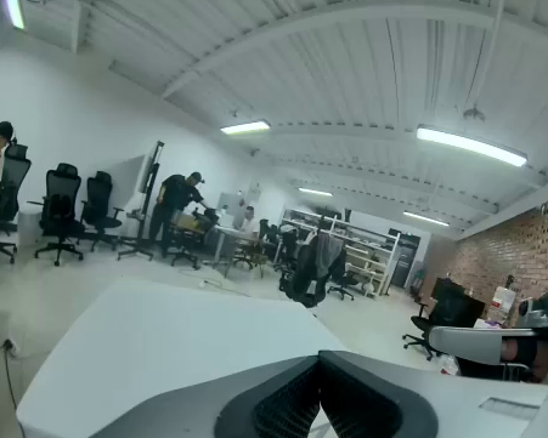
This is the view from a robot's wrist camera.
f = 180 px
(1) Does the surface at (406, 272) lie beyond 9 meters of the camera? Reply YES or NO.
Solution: NO
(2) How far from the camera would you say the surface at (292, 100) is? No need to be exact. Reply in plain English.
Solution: The estimated depth of the surface at (292, 100) from the camera is 2.5 meters.
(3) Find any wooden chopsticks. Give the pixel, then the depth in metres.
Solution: This photo doesn't show any wooden chopsticks.
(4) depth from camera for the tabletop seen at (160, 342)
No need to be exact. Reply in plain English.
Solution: From the lens, the tabletop seen at (160, 342) is about 0.4 meters away.
